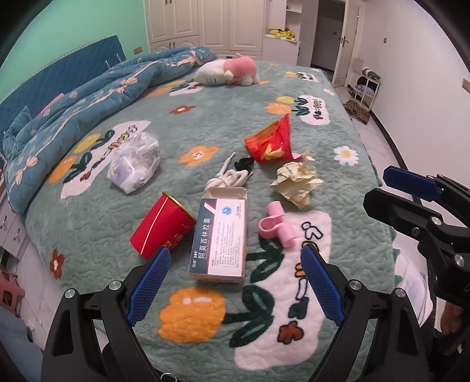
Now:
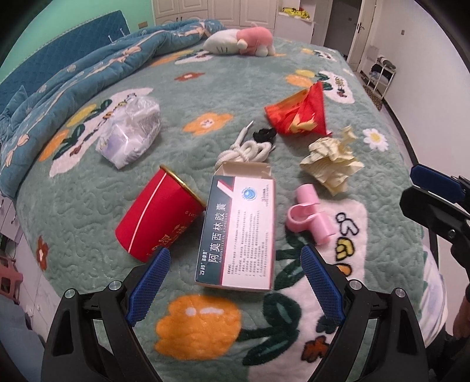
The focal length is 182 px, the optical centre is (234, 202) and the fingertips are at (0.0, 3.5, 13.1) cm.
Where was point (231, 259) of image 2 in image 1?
[213, 255]
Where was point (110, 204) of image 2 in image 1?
[122, 222]
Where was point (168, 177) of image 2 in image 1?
[169, 200]
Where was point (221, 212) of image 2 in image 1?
[206, 224]
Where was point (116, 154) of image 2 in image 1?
[125, 182]
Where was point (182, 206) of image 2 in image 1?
[179, 220]
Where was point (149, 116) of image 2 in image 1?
[151, 151]
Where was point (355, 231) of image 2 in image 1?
[319, 236]
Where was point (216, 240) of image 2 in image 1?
[203, 243]
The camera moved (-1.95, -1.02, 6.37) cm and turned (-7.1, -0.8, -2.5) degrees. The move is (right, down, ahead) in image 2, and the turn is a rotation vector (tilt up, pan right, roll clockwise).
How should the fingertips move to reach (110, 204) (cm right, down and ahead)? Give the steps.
In image 1: (122, 222)
Lens distortion: significant, but it mostly cancels in the depth
Without the rotation = (122, 222) rotated by (7.1, 0.8, 2.5) degrees = (126, 195)
Parallax in x = 126 - 110 = 16 px
Pixels from centre = 126 - 234 = -108 px
Depth = (focal length * move right - pixels from centre * move ahead) / parallax = (182 * (-1.95) - (-108) * 6.37) / 16 = (-354.9 - (-687.96)) / 16 = 333.06 / 16 = 20.8 cm
Right of the camera: about -17.1 cm
Down from the camera: about 0.4 cm
Offset = (right, down, depth) - fingertips = (-17.1, 0.4, 20.8) - (0.0, 3.5, 13.1) = (-17.1, -3.1, 7.7) cm
Between the fingers? no
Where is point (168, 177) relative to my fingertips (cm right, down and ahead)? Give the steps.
In image 1: (169, 200)
Lens distortion: small
Without the rotation = (169, 200) rotated by (7.1, 0.8, 2.5) degrees = (172, 175)
Parallax in x = 172 - 168 = 4 px, too small to triangulate
Depth: about 14.4 cm
Right of the camera: about -5.5 cm
Down from the camera: about -2.1 cm
Offset = (right, down, depth) - fingertips = (-5.5, -2.1, 14.4) - (0.0, 3.5, 13.1) = (-5.5, -5.6, 1.3) cm
Between the fingers? no
